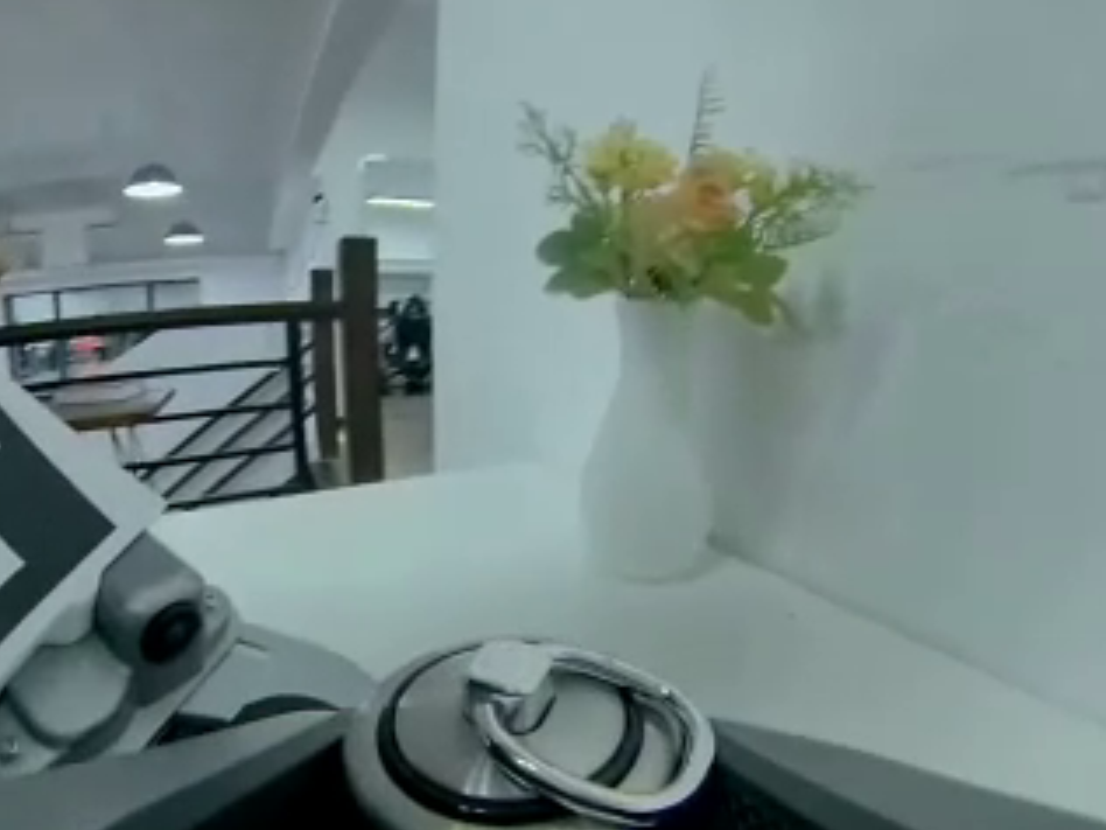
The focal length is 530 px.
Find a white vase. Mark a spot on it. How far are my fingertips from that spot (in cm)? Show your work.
Where the fingertips would meet: pixel (493, 722), depth ≈ 10.7 cm
White vase: pixel (645, 499), depth ≈ 36.8 cm
Forward = object depth - fingertip depth = 36.8 - 10.7 = 26.1 cm
Right of the fingertips ≈ 9.2 cm
Down from the fingertips ≈ -3.5 cm
Straight-line distance = √(forward² + right² + down²) = √(26.1² + 9.2² + (-3.5)²) = 27.9 cm
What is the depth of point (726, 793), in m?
0.071
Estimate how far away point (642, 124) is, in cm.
44.9
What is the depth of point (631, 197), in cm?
32.2
